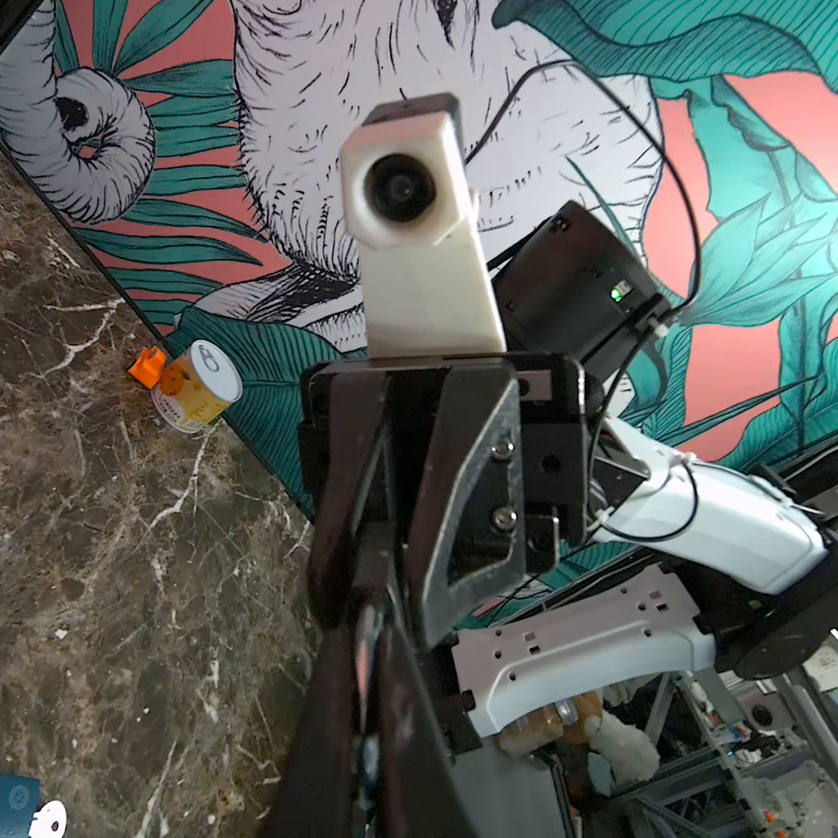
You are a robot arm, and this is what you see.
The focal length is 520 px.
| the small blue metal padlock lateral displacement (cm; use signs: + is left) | 18.0 |
